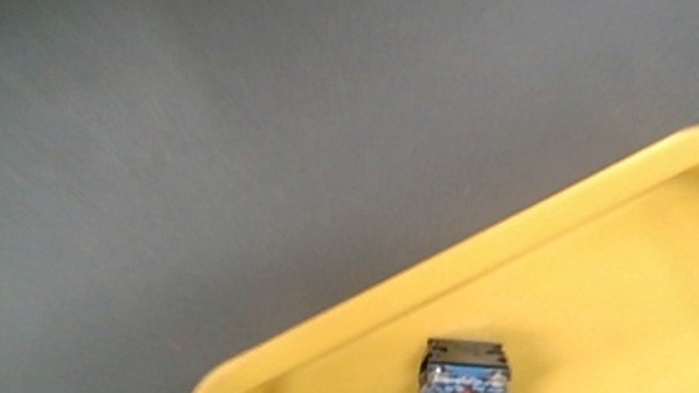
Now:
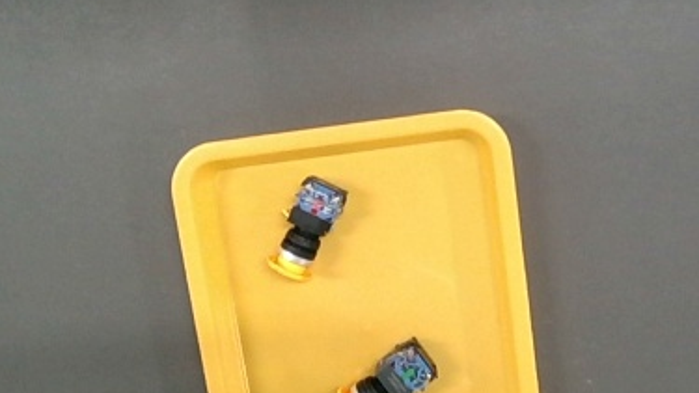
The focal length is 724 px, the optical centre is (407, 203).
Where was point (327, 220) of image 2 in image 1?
out of view
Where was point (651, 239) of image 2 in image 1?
out of view
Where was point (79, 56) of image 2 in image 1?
out of view
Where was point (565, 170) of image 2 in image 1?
out of view
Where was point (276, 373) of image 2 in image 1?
out of view
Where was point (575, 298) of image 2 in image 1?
out of view
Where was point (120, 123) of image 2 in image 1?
[57, 369]
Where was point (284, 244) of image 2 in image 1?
out of view
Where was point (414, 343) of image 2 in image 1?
out of view
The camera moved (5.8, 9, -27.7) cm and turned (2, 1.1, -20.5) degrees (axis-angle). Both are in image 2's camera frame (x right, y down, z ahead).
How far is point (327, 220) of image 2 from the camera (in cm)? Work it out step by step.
In image 1: out of view, so can't triangulate
Depth ≈ 55.8 cm
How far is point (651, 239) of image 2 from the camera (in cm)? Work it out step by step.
In image 1: out of view, so can't triangulate
Depth ≈ 58.4 cm
